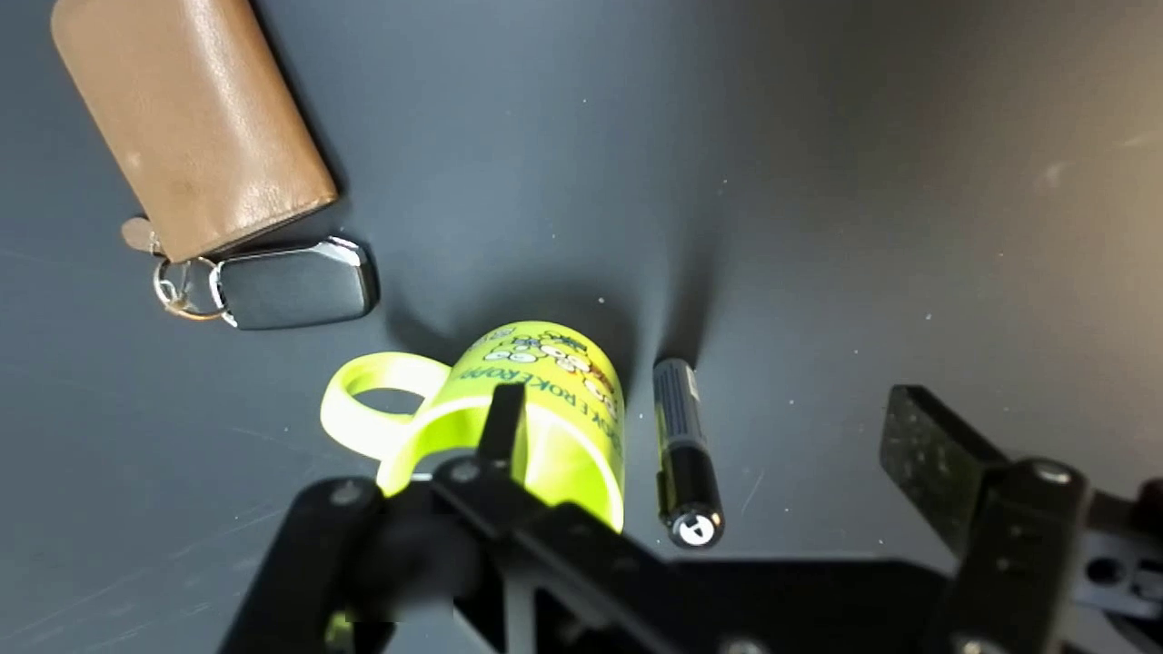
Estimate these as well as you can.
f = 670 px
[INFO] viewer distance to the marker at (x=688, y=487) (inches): 7.9
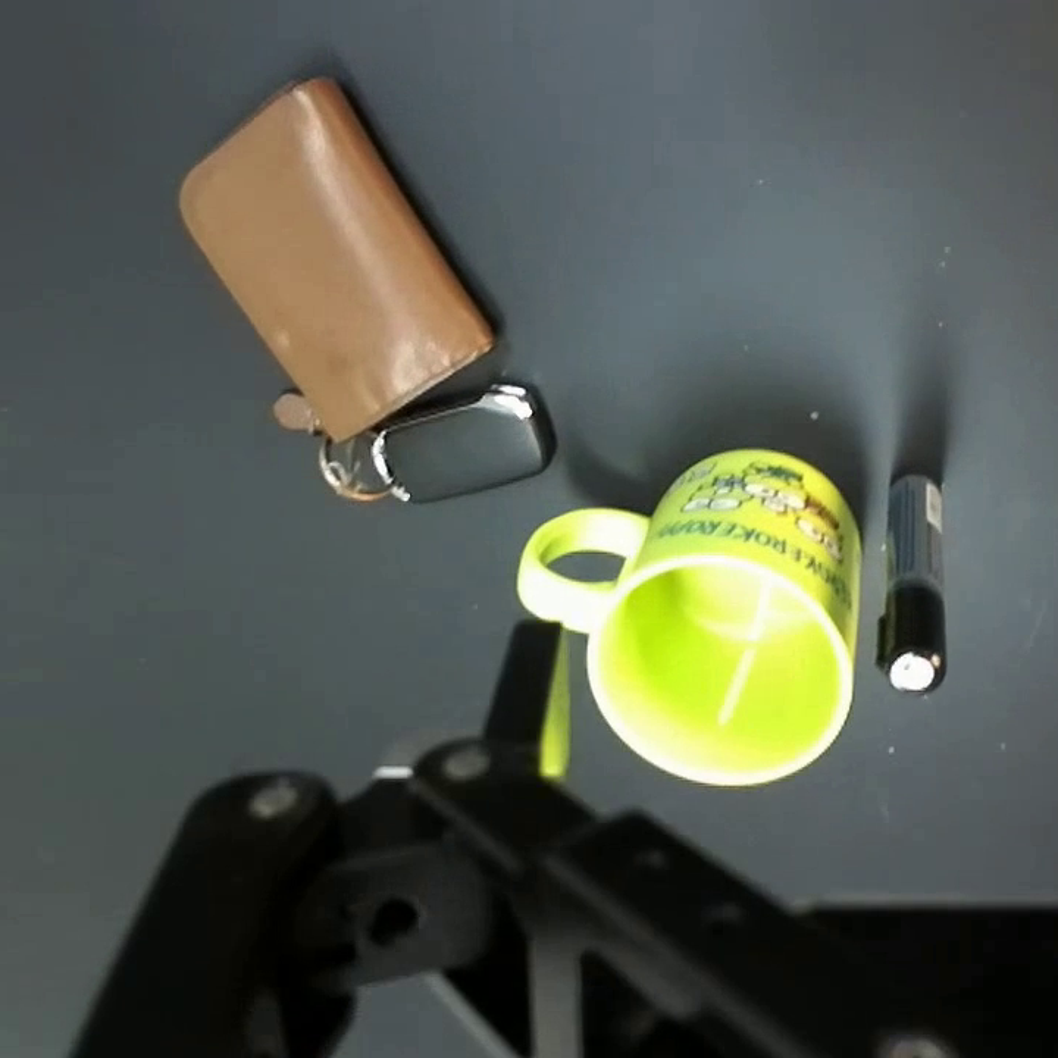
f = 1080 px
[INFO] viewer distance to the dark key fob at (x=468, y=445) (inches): 16.7
